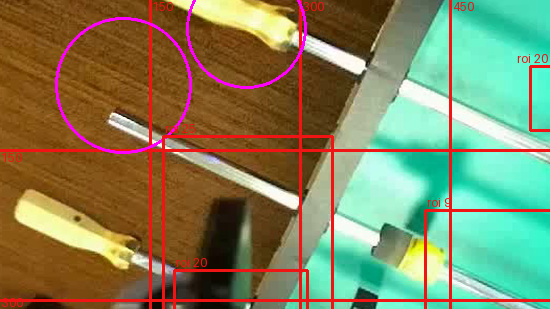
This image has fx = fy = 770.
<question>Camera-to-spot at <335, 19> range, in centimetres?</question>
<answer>149</answer>
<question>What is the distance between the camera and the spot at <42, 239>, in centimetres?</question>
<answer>204</answer>
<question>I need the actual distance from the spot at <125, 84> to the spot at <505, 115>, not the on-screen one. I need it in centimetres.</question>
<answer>117</answer>
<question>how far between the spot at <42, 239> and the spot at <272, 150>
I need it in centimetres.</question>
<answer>73</answer>
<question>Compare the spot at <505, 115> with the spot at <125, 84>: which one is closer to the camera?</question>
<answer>spot at <505, 115></answer>
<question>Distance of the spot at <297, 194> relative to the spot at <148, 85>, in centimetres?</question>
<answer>107</answer>
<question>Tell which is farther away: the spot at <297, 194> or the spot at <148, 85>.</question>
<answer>spot at <148, 85></answer>
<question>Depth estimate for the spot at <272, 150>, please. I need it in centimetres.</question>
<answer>170</answer>
